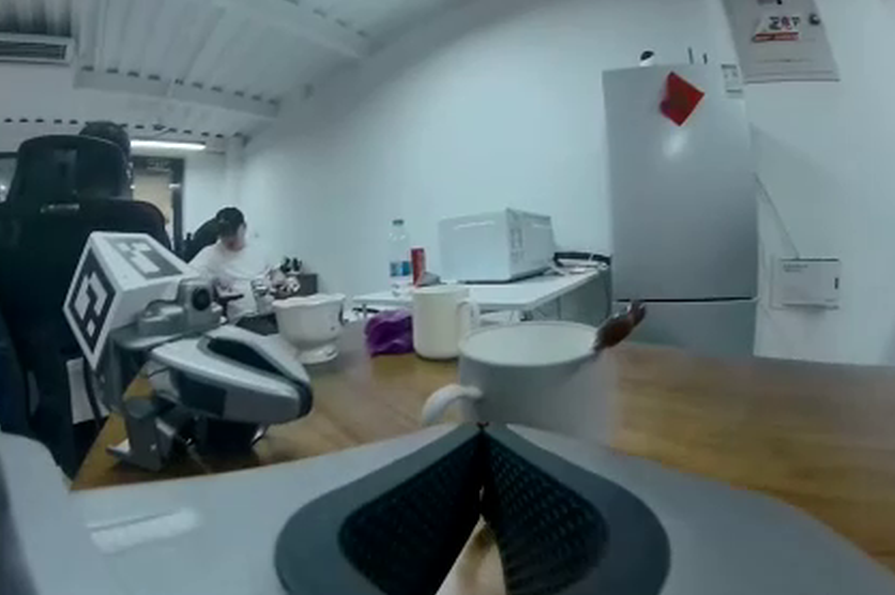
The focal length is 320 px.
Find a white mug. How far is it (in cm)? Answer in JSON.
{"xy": [525, 373], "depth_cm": 13.8}
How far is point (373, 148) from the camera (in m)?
2.360
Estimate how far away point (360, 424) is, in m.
0.260
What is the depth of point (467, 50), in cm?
186.9
